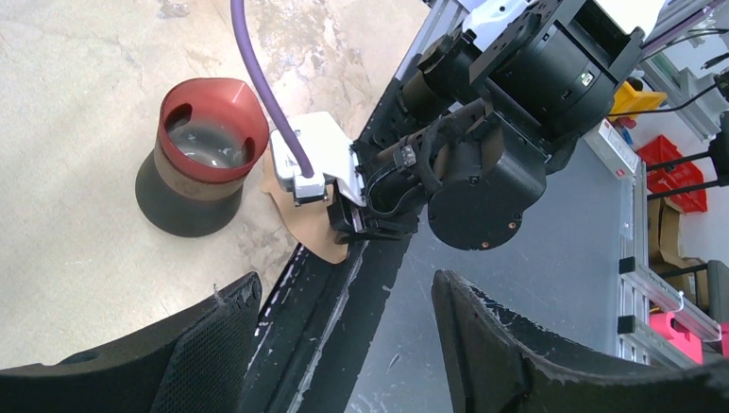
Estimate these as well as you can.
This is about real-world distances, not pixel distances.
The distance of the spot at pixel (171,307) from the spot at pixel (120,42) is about 264 mm.
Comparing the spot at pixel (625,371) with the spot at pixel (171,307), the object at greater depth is the spot at pixel (171,307).
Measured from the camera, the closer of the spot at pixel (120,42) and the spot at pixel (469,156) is the spot at pixel (469,156).
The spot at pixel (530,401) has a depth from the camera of 75 mm.
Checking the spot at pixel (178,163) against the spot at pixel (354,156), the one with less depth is the spot at pixel (178,163).
